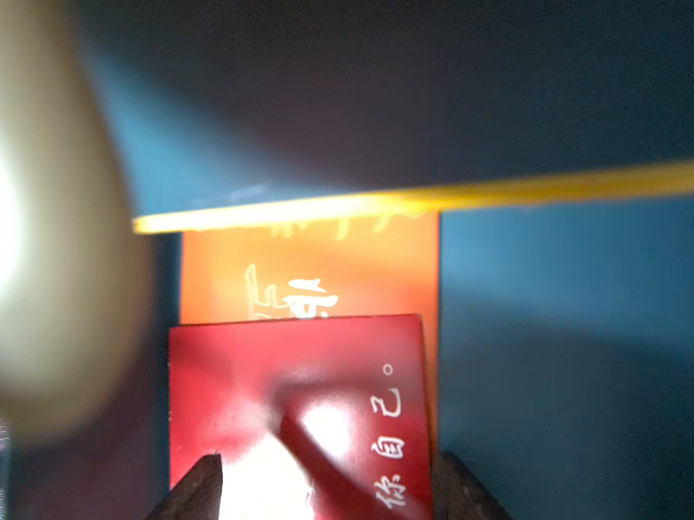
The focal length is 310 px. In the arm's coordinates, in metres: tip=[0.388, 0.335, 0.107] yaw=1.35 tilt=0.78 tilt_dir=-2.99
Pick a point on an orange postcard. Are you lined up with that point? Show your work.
Orange postcard: at (349, 266)
Spot straight below the gripper: (332, 459)
Offset right in the image ≈ 0.009 m
Offset up in the image ≈ 0.056 m
Image right, in the arm's axes = (cos(yaw), sin(yaw)) = (cos(1.35), sin(1.35)) = (0.219, 0.976)
Image up, in the arm's axes = (-sin(yaw), cos(yaw)) = (-0.976, 0.219)
Move = offset right × image right + offset up × image up = 0.009 × (0.219, 0.976) + 0.056 × (-0.976, 0.219) = (-0.053, 0.021) m
Goal = tip + move = (0.388, 0.335) + (-0.053, 0.021) = (0.335, 0.356) m
Length of the move = √((-0.053)² + 0.021²) = 0.057 m
Lined up (within 0.02 m)? 0.057 ≥ 0.02, so no
